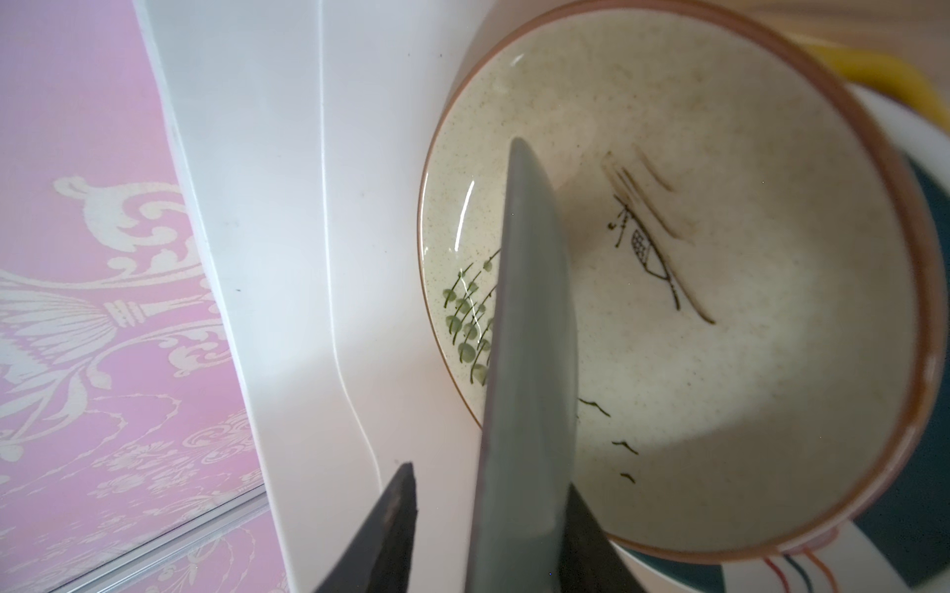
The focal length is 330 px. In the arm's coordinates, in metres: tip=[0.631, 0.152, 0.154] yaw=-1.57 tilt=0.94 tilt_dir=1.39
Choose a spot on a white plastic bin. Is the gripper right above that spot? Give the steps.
White plastic bin: pixel (287, 257)
Going straight down, the gripper lands at: (621, 382)
Gap right in the image ~ -0.118 m
Gap up in the image ~ 0.041 m
Image right, in the arm's axes = (cos(yaw), sin(yaw)) = (cos(-1.57), sin(-1.57)) = (0.001, -1.000)
Image up, in the arm's axes = (-sin(yaw), cos(yaw)) = (1.000, 0.001)
Move = gap right * image right + gap up * image up = -0.118 * (0.001, -1.000) + 0.041 * (1.000, 0.001) = (0.041, 0.118) m
Target = tip + move = (0.631, 0.152) + (0.041, 0.118) = (0.672, 0.270) m
Distance to move = sqrt(0.041**2 + 0.118**2) = 0.125 m
Lined up (within 0.02 m)? 0.125 >= 0.02, so no
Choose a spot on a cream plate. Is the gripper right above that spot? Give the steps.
Cream plate: pixel (720, 308)
Going straight down, the gripper lands at: (621, 382)
Gap right in the image ~ 0.027 m
Gap up in the image ~ 0.039 m
Image right, in the arm's axes = (cos(yaw), sin(yaw)) = (cos(-1.57), sin(-1.57)) = (0.001, -1.000)
Image up, in the arm's axes = (-sin(yaw), cos(yaw)) = (1.000, 0.001)
Move = gap right * image right + gap up * image up = 0.027 * (0.001, -1.000) + 0.039 * (1.000, 0.001) = (0.039, -0.027) m
Target = tip + move = (0.631, 0.152) + (0.039, -0.027) = (0.670, 0.125) m
Distance to move = sqrt(0.039**2 + (-0.027)**2) = 0.047 m
Lined up (within 0.02 m)? 0.047 >= 0.02, so no
